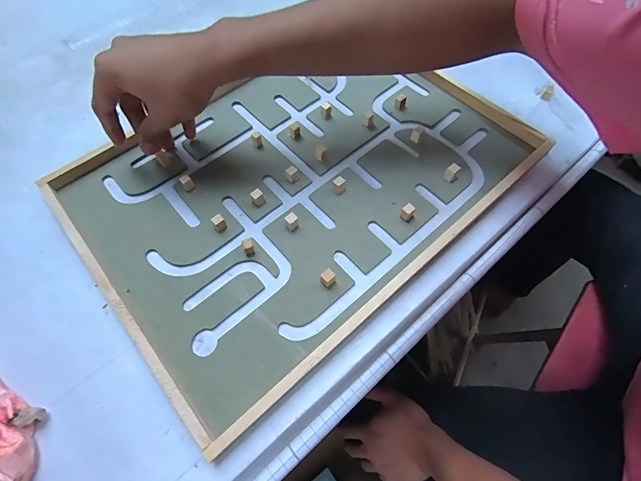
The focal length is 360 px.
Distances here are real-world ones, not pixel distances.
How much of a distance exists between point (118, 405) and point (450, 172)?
0.334m

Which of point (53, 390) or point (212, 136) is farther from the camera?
point (212, 136)

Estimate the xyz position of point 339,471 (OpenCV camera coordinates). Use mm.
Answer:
(36, 436, 670)

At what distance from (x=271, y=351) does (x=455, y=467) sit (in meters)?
0.233

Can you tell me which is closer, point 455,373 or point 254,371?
point 254,371

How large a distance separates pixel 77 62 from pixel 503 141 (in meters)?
0.508

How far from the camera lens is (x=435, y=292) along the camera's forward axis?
0.966ft

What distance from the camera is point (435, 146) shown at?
14.32 inches

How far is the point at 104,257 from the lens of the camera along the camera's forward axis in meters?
0.312

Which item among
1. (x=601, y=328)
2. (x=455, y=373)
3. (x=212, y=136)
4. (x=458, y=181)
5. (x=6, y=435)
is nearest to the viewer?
(x=6, y=435)

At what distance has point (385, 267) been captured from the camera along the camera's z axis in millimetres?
303

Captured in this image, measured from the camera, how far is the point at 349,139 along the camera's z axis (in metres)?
0.370

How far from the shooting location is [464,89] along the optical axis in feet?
1.248

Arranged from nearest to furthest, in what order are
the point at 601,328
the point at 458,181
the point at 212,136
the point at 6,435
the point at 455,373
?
the point at 6,435 < the point at 458,181 < the point at 212,136 < the point at 601,328 < the point at 455,373

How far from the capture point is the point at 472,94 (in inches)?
14.85

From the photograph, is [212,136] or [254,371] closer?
[254,371]

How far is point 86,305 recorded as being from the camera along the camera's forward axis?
295 mm

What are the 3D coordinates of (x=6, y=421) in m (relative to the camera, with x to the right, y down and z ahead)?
(-0.216, 0.125, 0.245)

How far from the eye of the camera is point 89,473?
0.797ft

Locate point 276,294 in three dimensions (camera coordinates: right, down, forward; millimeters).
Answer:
(-36, 45, 296)

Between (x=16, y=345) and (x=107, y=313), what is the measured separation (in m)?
0.067

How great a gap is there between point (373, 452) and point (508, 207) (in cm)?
34.6

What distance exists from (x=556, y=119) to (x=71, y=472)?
523mm
